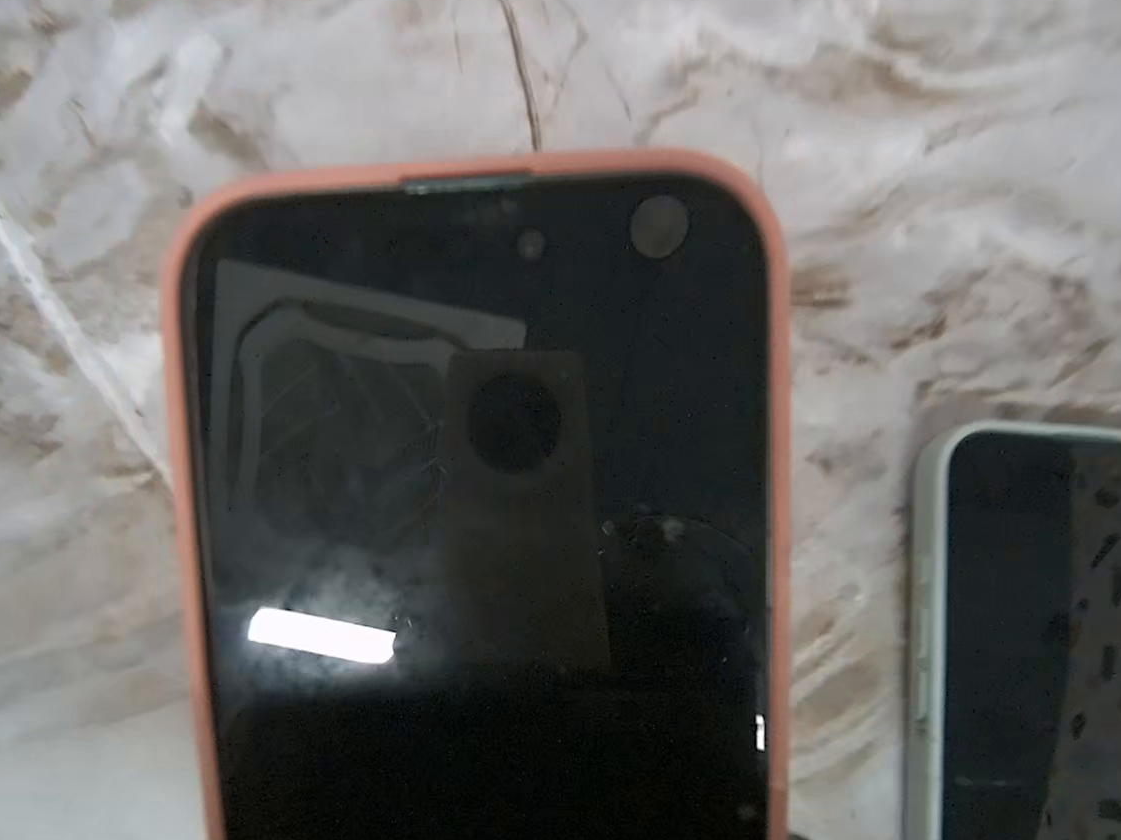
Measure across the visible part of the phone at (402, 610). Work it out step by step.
True size ≈ 6.8 cm
Edges: (185, 611), (786, 610)
Size in the image = √((786 - 185)² + (611 - 610)²) = 601 px
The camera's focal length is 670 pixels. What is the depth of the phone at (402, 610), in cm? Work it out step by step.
Distance from the camera = focal length × true size / size in the image = 670 × 6.8 / 601 = 7.6 cm
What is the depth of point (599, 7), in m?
0.183
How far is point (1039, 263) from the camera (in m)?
0.179
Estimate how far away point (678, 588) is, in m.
0.077
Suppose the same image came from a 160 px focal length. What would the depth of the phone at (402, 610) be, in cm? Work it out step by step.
Distance from the camera = focal length × true size / size in the image = 160 × 6.8 / 601 = 1.8 cm
